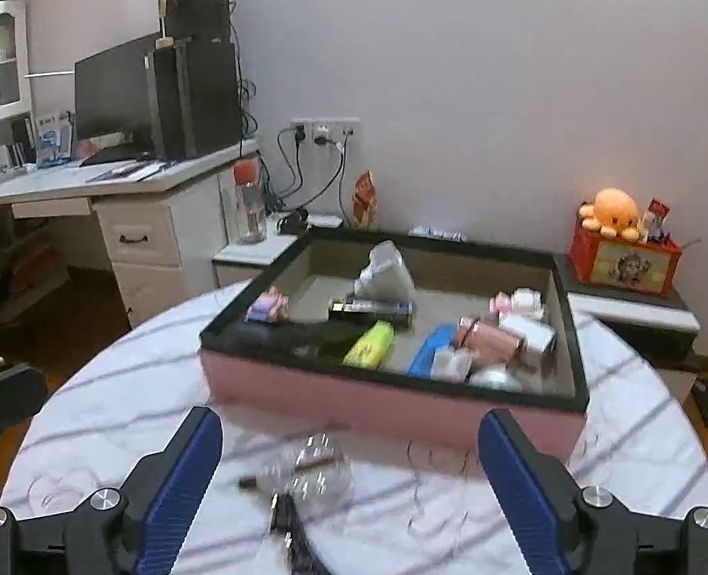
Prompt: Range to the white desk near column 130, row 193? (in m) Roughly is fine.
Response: 1.03 m.

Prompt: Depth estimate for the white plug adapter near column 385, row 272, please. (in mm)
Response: 391 mm.

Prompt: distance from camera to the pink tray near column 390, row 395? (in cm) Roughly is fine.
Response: 26 cm.

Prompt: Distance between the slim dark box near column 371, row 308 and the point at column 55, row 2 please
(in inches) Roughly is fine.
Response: 88 in.

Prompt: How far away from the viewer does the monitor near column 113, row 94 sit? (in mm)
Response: 1288 mm.

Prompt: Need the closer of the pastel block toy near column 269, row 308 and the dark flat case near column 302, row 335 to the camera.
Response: The dark flat case.

